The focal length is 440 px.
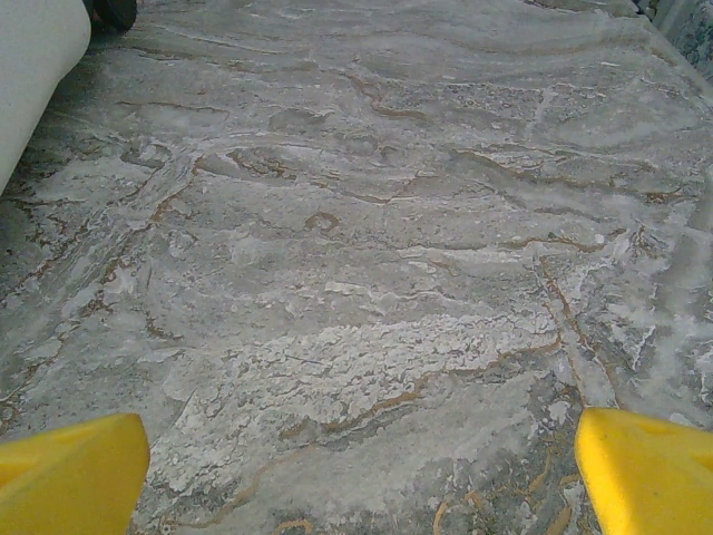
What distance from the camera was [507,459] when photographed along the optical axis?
139mm

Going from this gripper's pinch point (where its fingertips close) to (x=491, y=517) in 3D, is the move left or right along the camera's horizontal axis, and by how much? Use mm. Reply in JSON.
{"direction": "right", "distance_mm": 39}

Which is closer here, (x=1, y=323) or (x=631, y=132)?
(x=1, y=323)

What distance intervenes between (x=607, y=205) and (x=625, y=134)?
0.202 ft

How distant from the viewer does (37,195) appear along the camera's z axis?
206 mm

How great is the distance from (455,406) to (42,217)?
19.8cm

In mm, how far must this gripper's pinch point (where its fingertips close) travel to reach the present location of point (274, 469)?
58

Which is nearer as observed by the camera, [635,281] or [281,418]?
[281,418]

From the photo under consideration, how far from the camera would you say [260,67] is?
27.4 centimetres

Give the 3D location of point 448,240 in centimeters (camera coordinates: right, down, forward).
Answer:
(4.0, -1.2, 19.2)

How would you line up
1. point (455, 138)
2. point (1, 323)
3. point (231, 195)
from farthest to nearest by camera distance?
point (455, 138), point (231, 195), point (1, 323)

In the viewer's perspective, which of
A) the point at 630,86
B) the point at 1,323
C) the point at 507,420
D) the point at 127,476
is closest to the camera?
the point at 127,476

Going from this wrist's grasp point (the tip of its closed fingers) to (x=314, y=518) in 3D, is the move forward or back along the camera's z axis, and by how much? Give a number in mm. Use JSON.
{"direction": "forward", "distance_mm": 35}

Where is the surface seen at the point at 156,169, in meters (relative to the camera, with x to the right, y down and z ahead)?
(-0.101, -0.049, 0.218)

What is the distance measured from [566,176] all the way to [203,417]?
19.7 centimetres

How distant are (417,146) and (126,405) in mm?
177

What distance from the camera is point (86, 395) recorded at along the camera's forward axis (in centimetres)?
15.0

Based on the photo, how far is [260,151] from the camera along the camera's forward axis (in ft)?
0.742

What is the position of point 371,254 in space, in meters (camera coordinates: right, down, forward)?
(0.006, -0.006, 0.187)

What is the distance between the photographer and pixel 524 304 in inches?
6.79

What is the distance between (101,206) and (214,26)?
0.583 ft

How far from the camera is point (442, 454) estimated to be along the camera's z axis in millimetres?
140

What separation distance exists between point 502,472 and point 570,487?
21mm

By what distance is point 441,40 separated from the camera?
29.6 centimetres

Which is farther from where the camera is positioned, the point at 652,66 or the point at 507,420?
the point at 652,66

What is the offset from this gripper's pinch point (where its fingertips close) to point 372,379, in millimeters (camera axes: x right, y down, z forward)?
(4, 4, 61)

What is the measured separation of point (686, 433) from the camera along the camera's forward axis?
2.99 inches
